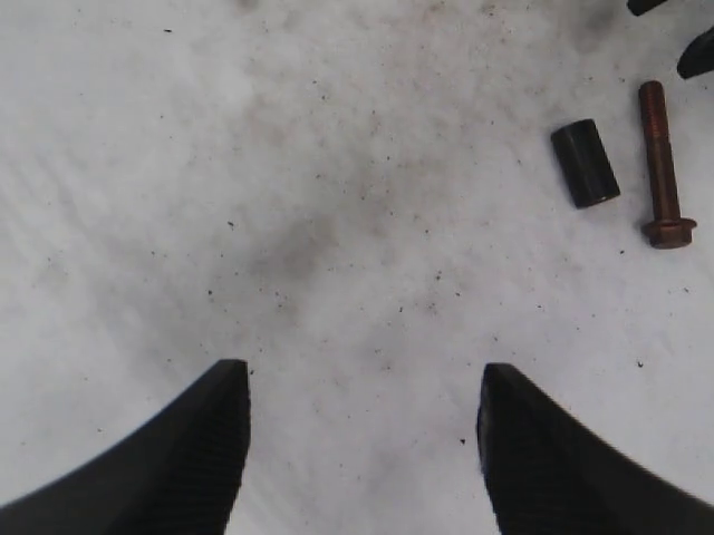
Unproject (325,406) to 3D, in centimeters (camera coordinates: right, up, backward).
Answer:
(-1.2, -6.1, -20.6)

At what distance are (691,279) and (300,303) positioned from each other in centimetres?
16.7

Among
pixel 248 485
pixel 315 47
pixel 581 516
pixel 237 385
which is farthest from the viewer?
pixel 315 47

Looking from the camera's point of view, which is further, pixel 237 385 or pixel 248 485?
pixel 248 485

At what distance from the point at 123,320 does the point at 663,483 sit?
17.7cm

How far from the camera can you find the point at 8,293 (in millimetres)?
195

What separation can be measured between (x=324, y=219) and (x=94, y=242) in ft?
0.277

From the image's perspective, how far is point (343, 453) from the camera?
20.4cm

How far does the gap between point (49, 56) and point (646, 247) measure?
25.2cm

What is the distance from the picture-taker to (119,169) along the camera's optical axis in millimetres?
208

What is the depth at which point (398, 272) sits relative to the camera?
0.219 meters

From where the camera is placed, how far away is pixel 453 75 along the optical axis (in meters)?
0.236

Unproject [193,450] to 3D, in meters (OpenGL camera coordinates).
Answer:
(-0.025, -0.032, -0.086)

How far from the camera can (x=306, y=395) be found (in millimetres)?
205

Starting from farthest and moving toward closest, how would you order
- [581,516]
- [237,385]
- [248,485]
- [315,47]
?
[315,47]
[248,485]
[237,385]
[581,516]

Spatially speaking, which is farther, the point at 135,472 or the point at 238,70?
the point at 238,70

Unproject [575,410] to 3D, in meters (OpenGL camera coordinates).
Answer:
(0.086, -0.067, -0.221)

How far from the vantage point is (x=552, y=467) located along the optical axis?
0.275 feet

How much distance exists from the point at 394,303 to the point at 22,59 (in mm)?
168

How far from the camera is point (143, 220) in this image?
0.206m

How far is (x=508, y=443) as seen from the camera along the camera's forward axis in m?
0.102

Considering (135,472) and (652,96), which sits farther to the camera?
(652,96)

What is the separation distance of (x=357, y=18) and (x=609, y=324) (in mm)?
166
